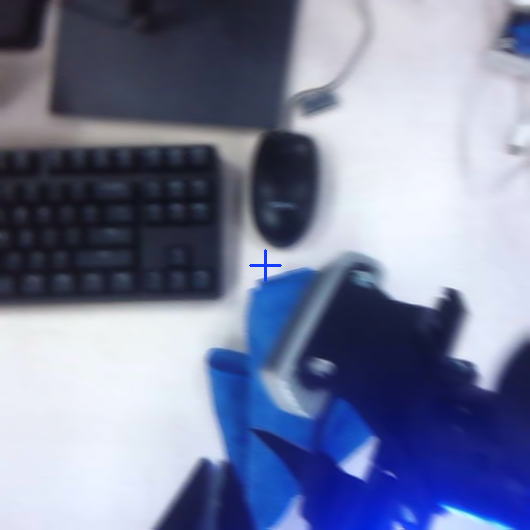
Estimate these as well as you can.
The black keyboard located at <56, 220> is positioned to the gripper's left.
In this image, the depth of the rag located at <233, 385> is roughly 40cm.
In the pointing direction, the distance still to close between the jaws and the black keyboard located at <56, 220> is 32cm.
